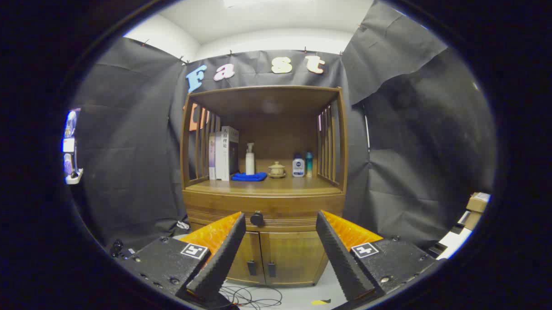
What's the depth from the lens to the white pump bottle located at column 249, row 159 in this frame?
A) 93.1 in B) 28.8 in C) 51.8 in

B) 28.8 in

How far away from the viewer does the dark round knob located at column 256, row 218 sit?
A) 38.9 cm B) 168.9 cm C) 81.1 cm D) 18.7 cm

A) 38.9 cm

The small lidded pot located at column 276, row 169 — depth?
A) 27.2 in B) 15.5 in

A) 27.2 in

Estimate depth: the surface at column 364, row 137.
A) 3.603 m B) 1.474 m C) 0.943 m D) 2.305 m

C) 0.943 m

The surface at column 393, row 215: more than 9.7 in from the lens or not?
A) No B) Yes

B) Yes

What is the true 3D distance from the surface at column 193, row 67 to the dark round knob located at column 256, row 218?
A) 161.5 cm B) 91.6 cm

A) 161.5 cm

